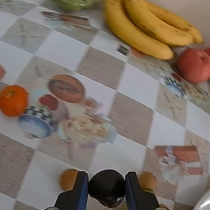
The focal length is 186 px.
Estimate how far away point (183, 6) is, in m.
0.33
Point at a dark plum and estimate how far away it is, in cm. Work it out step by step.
Pixel: (106, 189)
Opposite edges: (98, 201), (119, 172)
Apparent span = √((119 - 98)² + (201 - 172)²) = 36 px
Physical span ≈ 2.4 cm
Distance from the camera = focal length × physical span / apparent span = 186 × 2.4 / 36 = 12.4 cm
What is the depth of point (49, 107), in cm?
22.6
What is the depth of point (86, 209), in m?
0.20
